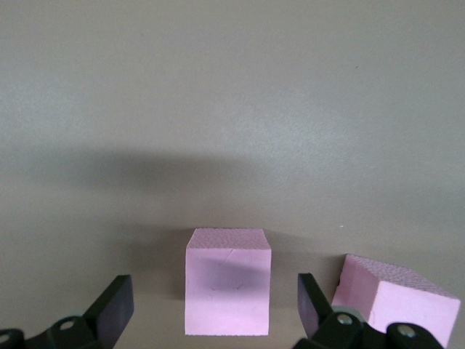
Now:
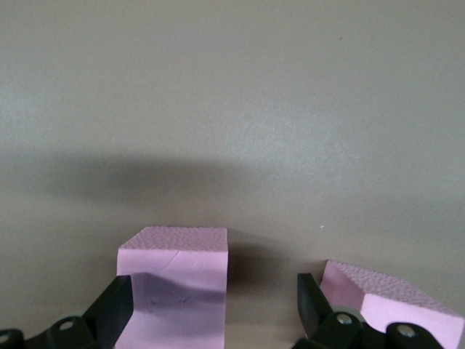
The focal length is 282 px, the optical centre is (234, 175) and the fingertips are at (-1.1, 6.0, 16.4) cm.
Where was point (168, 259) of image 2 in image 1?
[225, 256]
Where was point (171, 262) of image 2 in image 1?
[227, 258]
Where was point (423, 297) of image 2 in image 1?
[428, 284]
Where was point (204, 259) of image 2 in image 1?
[253, 255]
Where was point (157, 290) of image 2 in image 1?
[216, 280]
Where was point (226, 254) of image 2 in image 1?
[269, 251]
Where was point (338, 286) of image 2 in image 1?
[356, 276]
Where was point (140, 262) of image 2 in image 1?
[203, 258]
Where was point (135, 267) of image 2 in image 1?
[199, 263]
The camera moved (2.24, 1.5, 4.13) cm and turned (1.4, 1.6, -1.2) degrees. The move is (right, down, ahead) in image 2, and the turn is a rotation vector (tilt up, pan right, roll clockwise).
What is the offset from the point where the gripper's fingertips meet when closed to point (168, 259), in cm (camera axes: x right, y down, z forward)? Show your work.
Same point in image 1: (225, 256)
Lens distortion: small
Without the rotation = (225, 256) rotated by (-1.4, -1.6, 1.2) degrees = (215, 263)
Parallax in x = 215 - 168 = 47 px
Pixels from centre = 215 - 234 = -19 px
Depth = (focal length × move right - pixels from centre × move ahead) / parallax = (282 × 2.24 - (-19) × 4.13) / 47 = (631.68 - (-78.47)) / 47 = 710.15 / 47 = 15.1 cm
Right of the camera = (x - centre x) × depth / focal length = (168 - 234) × 15.1 / 282 = -3.5 cm
Down from the camera = (y - centre y) × depth / focal length = (259 - 175) × 15.1 / 282 = 4.5 cm
Offset = (right, down, depth) - fingertips = (-3.5, 4.5, 15.1) - (-1.1, 6.0, 16.4) = (-2.4, -1.5, -1.3) cm
Is that point where the fingertips would close? maybe
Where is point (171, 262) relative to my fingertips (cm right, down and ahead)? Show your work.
Same point in image 1: (227, 258)
Lens distortion: small
Without the rotation = (227, 258) rotated by (-1.4, -1.6, 1.2) degrees = (217, 265)
Parallax in x = 217 - 171 = 46 px
Pixels from centre = 217 - 234 = -17 px
Depth = (focal length × move right - pixels from centre × move ahead) / parallax = (282 × 2.24 - (-17) × 4.13) / 46 = (631.68 - (-70.21)) / 46 = 701.89 / 46 = 15.3 cm
Right of the camera = (x - centre x) × depth / focal length = (171 - 234) × 15.3 / 282 = -3.4 cm
Down from the camera = (y - centre y) × depth / focal length = (262 - 175) × 15.3 / 282 = 4.7 cm
Offset = (right, down, depth) - fingertips = (-3.4, 4.7, 15.3) - (-1.1, 6.0, 16.4) = (-2.3, -1.3, -1.1) cm
Is that point where the fingertips would close? maybe
